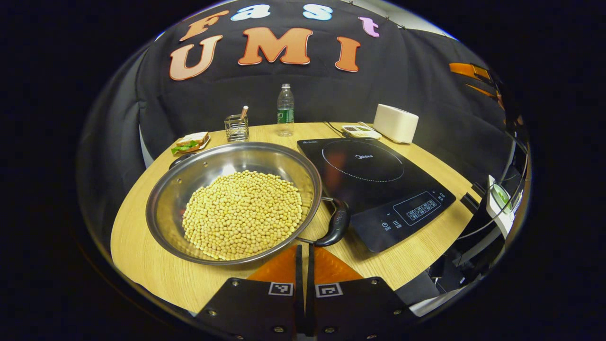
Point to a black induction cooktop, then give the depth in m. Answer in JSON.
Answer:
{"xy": [378, 189], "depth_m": 0.236}

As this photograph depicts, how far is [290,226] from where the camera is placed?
0.186m

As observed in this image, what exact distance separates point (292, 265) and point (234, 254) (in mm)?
94

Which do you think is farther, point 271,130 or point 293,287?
point 271,130

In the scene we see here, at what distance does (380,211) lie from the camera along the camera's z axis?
19.2 cm

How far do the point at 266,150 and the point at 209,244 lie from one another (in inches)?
8.45

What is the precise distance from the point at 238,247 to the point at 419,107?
124.7 cm

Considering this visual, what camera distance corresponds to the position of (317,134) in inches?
23.91

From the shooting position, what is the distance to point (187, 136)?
0.472 metres

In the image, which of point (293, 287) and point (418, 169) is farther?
point (418, 169)

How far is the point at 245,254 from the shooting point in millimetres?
147

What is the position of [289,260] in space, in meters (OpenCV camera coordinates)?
(-0.011, 0.080, 0.103)

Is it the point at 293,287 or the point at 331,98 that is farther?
the point at 331,98

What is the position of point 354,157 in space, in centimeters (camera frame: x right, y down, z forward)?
(12.1, -4.1, 33.3)

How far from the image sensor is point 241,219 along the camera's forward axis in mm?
192

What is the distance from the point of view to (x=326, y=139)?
0.426 m

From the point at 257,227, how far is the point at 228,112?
0.741 m

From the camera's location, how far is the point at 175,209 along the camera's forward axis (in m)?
0.179

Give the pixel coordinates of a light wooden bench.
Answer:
[142,255]

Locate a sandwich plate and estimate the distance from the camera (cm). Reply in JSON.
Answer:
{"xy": [191, 143], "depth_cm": 42.6}
